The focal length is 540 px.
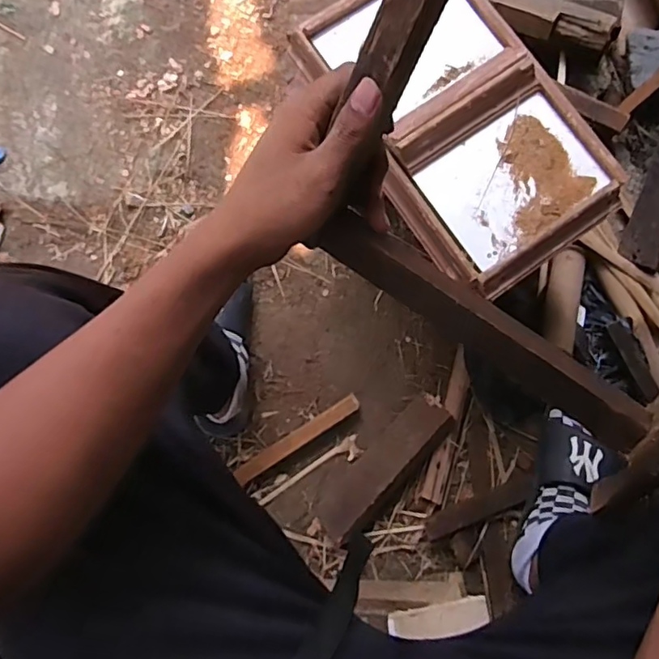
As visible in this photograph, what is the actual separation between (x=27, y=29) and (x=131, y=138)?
0.977 ft

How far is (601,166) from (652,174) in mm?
297

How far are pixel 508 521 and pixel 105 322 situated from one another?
2.192ft

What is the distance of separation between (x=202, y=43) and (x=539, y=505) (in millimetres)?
931

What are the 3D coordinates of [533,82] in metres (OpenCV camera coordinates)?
(0.227, -0.274, 0.554)

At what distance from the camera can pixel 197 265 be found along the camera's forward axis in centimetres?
31.8

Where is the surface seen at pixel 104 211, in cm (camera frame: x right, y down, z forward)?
(-36.1, -20.0, 95.0)

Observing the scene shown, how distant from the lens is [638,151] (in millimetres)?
841

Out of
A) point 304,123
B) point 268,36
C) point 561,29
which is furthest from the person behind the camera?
point 268,36

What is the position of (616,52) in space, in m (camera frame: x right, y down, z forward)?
(0.503, -0.486, 0.849)

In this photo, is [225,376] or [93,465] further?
[225,376]

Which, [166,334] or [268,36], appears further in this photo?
[268,36]

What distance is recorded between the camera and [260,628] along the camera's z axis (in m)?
0.427

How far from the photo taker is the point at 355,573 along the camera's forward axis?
1.705 feet

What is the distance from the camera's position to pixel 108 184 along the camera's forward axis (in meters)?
0.952

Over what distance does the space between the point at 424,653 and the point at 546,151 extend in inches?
19.20

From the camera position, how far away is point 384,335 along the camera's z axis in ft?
2.830

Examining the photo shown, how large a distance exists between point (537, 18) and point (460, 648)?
2.737 feet

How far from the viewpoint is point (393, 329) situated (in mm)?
860

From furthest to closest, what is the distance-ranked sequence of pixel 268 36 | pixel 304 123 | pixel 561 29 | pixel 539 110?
1. pixel 268 36
2. pixel 561 29
3. pixel 539 110
4. pixel 304 123

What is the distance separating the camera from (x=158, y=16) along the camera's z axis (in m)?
0.983

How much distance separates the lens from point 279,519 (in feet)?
2.831
